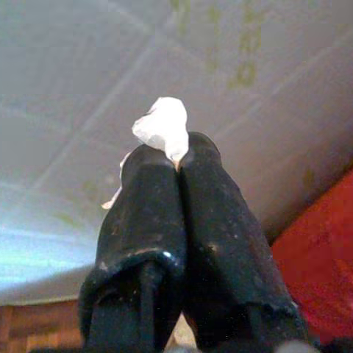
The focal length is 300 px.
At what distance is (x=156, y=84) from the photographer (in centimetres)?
19.4

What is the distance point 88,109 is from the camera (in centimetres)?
20.2

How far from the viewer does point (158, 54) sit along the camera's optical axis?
0.573 feet

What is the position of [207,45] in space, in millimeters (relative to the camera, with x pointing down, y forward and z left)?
(-78, 176, -18)

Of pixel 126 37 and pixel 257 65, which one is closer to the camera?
pixel 126 37

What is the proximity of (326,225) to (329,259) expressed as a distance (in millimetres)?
37

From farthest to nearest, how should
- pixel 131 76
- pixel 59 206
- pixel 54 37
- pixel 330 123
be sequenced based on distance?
pixel 59 206
pixel 330 123
pixel 131 76
pixel 54 37

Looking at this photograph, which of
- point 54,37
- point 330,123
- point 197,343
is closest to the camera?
point 197,343

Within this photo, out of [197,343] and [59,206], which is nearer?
[197,343]

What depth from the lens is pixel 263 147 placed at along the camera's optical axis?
290mm

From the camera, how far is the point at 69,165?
25.7 cm

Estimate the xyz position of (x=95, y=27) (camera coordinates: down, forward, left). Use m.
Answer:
(-0.078, 0.152, 0.043)

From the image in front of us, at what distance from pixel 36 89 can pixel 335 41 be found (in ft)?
0.628

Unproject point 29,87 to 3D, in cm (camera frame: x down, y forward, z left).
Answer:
(-5.4, 17.7, 8.9)

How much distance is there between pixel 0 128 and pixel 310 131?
259 mm

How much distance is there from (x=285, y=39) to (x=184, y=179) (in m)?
0.154

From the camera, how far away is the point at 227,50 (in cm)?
18.2

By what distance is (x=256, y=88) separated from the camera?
21.6 cm

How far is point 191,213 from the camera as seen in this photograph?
0.062 m

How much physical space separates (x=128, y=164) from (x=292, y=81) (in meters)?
0.182

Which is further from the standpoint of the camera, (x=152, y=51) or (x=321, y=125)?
(x=321, y=125)

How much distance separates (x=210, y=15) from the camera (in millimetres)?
160

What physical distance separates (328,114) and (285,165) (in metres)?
0.082
